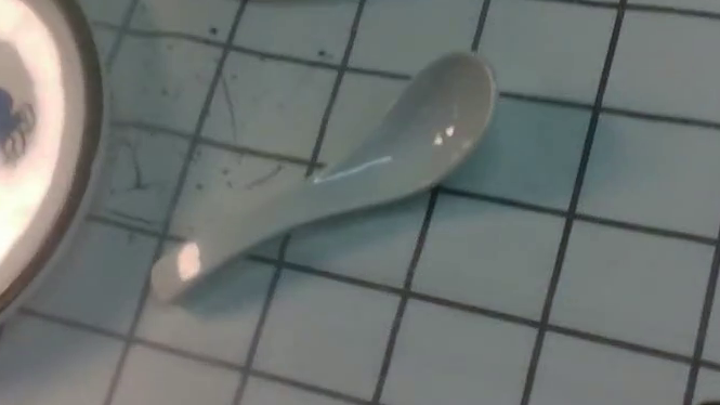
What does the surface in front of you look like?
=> It is a pale surface with a grid of dark lines.
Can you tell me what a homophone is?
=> A homophone is a word that sounds the same as another word but has a different meaning.
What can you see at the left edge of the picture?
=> It is part of a round white dish with a dark rim and a blue design.
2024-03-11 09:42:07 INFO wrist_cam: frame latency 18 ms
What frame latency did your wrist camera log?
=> 18 ms
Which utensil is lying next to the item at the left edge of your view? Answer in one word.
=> Spoon
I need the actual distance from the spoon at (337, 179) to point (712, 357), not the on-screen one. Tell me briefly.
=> Around 0.141 meters, point to point.
